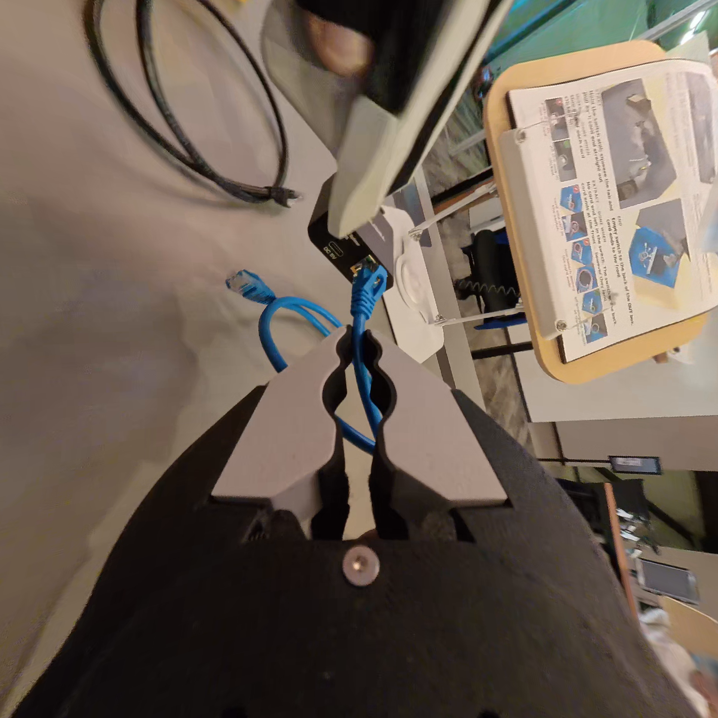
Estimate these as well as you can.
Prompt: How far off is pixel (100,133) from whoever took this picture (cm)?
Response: 16.7 centimeters

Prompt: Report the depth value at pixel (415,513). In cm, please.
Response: 7.1 centimeters

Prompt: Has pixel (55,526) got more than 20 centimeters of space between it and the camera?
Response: No

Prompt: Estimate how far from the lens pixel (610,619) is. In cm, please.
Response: 4.7 centimeters

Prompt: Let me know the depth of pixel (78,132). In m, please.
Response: 0.159 meters

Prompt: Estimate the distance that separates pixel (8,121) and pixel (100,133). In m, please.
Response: 0.037 meters

